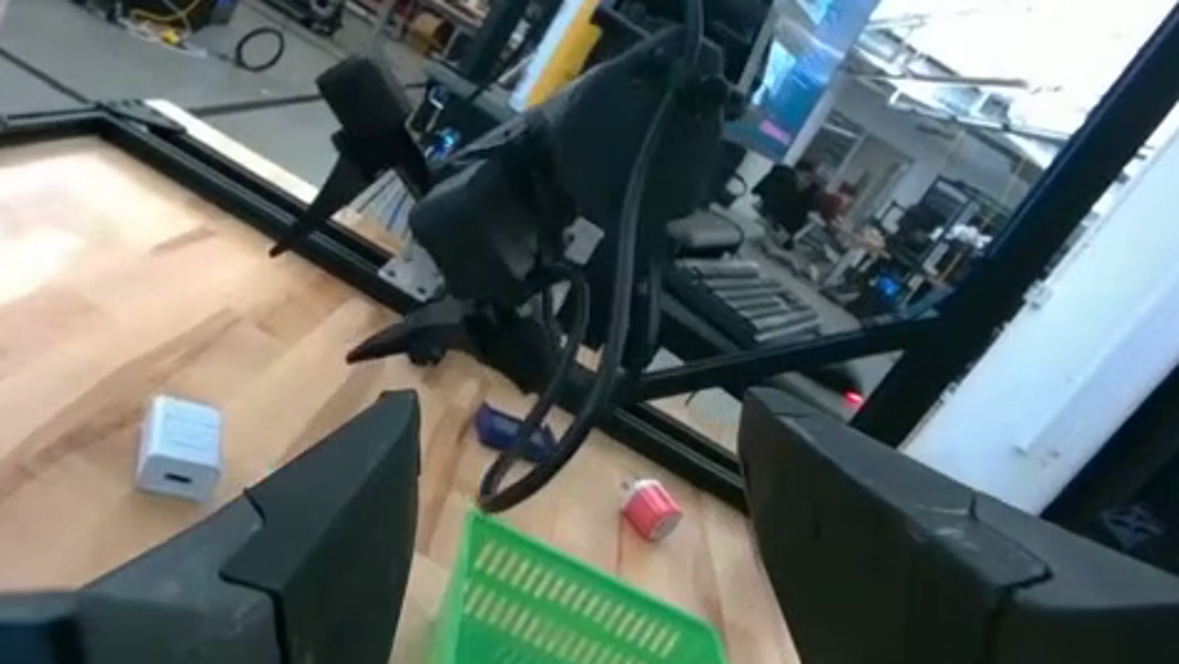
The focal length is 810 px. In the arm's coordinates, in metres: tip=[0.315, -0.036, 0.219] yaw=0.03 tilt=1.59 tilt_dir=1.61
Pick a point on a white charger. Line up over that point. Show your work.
White charger: pixel (182, 431)
Where the gripper would land: below the image
Offset right in the image ≈ -0.080 m
Offset up in the image ≈ 0.256 m
Image right, in the arm's axes = (cos(yaw), sin(yaw)) = (cos(0.03), sin(0.03)) = (1.000, 0.030)
Image up, in the arm's axes = (-sin(yaw), cos(yaw)) = (-0.030, 1.000)
Move = offset right · image right + offset up · image up = -0.080 · (1.000, 0.030) + 0.256 · (-0.030, 1.000) = (-0.088, 0.254) m
New position = tip + move = (0.315, -0.036) + (-0.088, 0.254) = (0.227, 0.218) m
Length of the move = √((-0.088)² + 0.254²) = 0.269 m
Lined up to begin with (within 0.02 m)? 0.269 ≥ 0.02, so no
